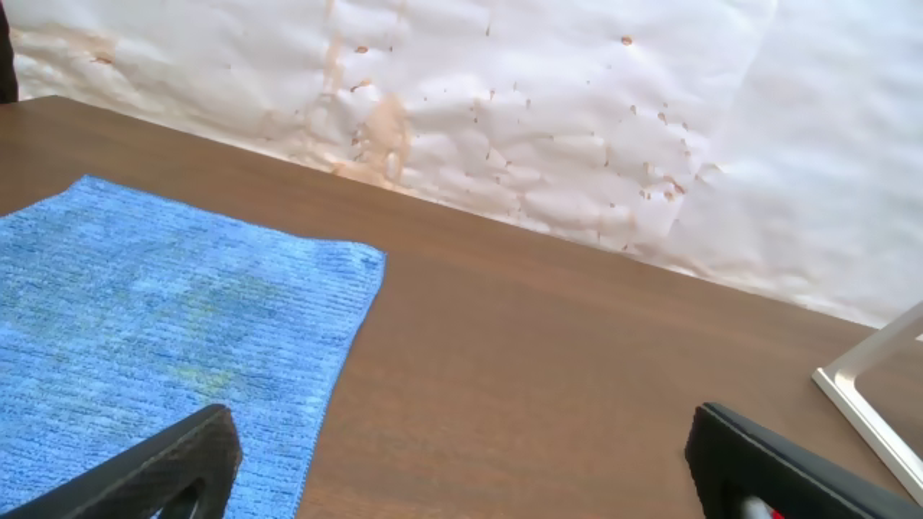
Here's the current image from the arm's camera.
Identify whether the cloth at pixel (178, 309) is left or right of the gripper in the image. Left for the cloth at pixel (178, 309).
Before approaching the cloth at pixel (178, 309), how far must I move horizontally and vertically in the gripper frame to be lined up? Go 20.8 cm to the left and 10.5 cm down.
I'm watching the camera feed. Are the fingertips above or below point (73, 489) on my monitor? In the image, the fingertips are above point (73, 489).
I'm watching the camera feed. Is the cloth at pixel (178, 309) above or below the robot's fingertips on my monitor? The cloth at pixel (178, 309) appears above the robot's fingertips in the 2D image.
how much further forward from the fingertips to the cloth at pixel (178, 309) 19.7 cm more.
